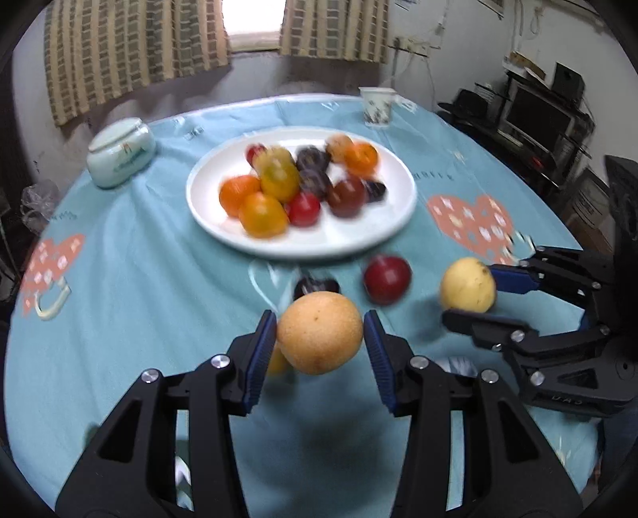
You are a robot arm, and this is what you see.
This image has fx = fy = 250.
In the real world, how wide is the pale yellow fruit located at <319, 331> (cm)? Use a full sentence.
A grasp on the pale yellow fruit located at <319, 331> requires a jaw opening of about 4.3 centimeters.
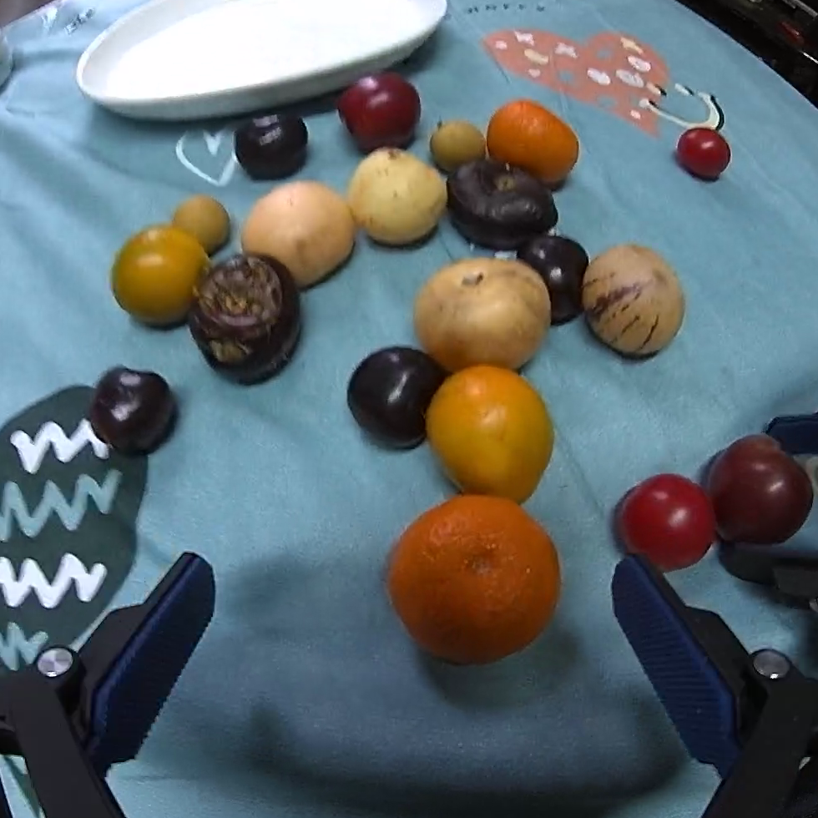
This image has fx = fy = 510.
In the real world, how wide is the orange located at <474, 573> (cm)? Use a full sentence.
A grasp on the orange located at <474, 573> requires a jaw opening of about 4.4 centimeters.
